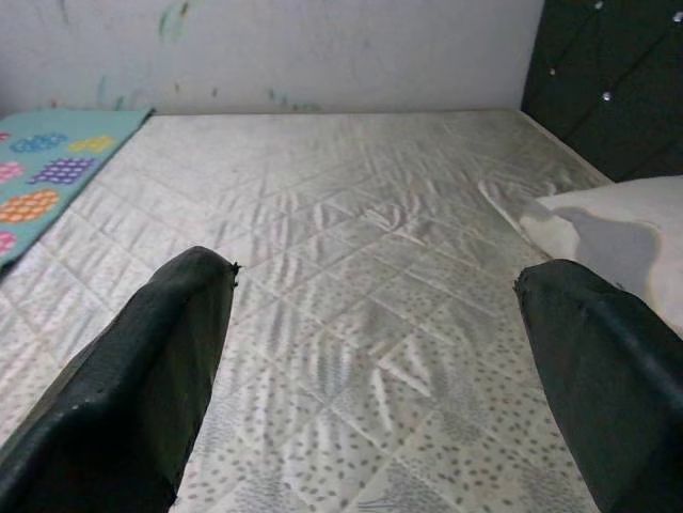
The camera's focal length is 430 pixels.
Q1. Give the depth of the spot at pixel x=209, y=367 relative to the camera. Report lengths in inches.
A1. 3.5 in

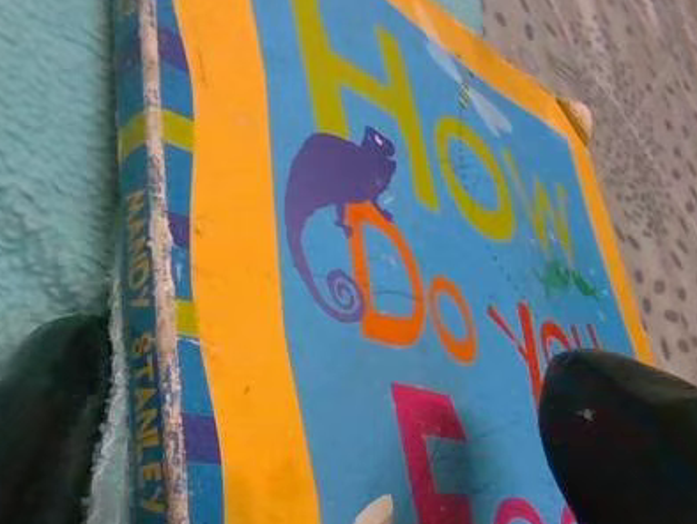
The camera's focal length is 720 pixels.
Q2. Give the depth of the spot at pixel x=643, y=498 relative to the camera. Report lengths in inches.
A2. 3.0 in

